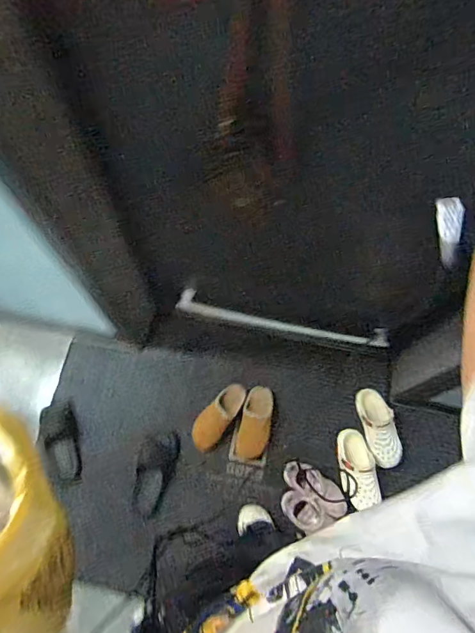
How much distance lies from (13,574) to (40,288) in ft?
4.45

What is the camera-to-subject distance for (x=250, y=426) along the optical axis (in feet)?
4.72

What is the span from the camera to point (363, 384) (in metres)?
1.50

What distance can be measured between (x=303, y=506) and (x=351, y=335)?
0.58 m

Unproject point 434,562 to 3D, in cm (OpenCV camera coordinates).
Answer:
(15.2, 19.0, 33.5)

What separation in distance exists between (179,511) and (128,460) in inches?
9.10

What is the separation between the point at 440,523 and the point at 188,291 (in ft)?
3.88

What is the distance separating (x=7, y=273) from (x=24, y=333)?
0.23m

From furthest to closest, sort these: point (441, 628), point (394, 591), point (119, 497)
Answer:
1. point (119, 497)
2. point (394, 591)
3. point (441, 628)

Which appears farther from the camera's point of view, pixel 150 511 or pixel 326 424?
pixel 326 424

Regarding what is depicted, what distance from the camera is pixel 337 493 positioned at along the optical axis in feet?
4.47

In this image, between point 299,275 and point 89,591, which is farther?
point 299,275

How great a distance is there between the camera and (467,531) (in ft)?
1.04

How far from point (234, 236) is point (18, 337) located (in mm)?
911

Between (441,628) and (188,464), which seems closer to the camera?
(441,628)

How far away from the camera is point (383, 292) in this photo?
142.5 cm

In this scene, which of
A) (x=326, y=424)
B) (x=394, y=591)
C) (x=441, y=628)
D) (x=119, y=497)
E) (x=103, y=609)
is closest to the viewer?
(x=441, y=628)

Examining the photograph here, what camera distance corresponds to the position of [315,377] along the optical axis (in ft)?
5.12

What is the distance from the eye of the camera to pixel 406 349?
1419mm

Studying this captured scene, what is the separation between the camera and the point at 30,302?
164.3 centimetres

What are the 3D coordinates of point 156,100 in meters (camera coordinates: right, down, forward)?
(-0.178, -0.475, 0.954)

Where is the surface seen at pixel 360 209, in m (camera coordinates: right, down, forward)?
(0.390, -0.341, 1.382)

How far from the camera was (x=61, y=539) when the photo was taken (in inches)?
20.54
